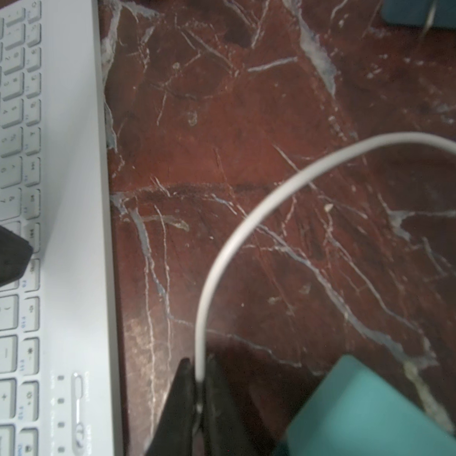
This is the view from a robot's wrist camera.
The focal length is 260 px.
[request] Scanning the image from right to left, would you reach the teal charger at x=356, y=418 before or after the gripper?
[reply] Before
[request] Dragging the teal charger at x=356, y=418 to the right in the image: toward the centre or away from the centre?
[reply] Away from the centre
